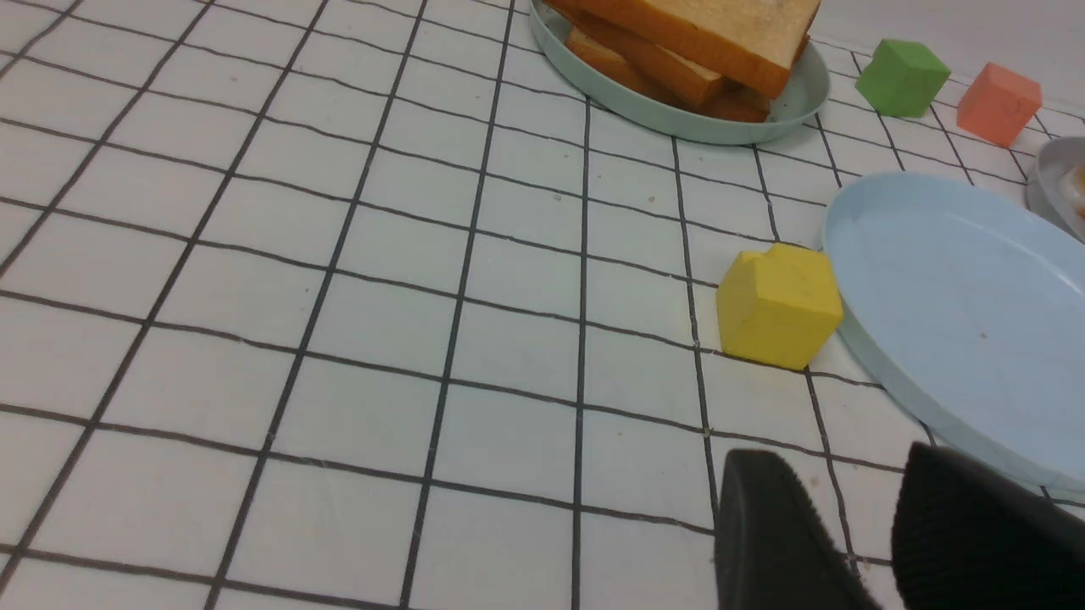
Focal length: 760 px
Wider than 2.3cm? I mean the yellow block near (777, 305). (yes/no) Yes.
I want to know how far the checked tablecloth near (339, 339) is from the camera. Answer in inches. Around 10.7in.
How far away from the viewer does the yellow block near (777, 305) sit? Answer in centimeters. Around 29.9cm.
